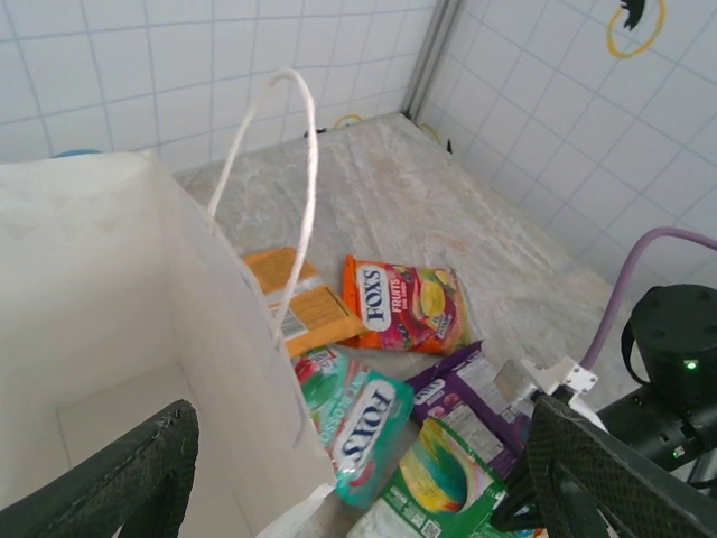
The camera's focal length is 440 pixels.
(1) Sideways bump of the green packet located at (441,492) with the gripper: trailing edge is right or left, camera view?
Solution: left
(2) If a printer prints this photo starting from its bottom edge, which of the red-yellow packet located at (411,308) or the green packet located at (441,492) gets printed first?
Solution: the green packet
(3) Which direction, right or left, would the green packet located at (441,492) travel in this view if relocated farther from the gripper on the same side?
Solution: right
